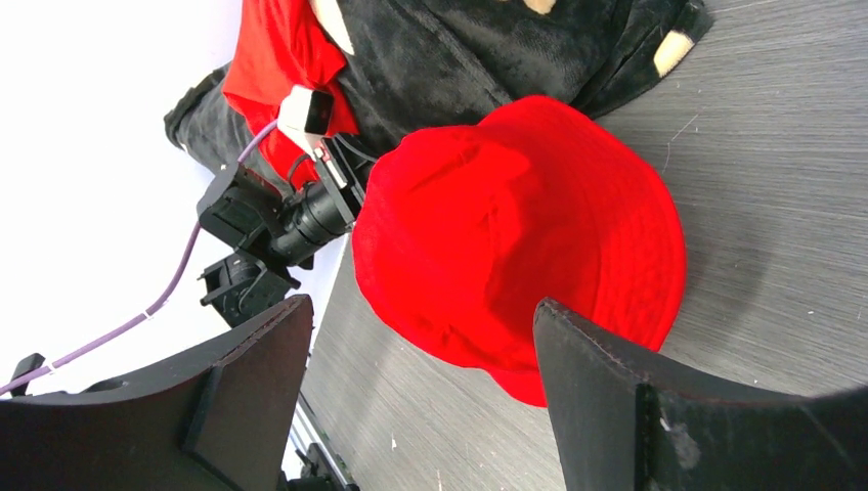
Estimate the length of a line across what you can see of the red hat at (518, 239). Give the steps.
Real size ~ 19.8 cm
Edge pixels: (376, 165), (672, 320)
Size in pixels = sqrt((672 - 376)**2 + (320 - 165)**2) = 334 px
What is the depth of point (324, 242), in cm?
45.4
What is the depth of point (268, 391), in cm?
10.9
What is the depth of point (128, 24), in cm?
65.1
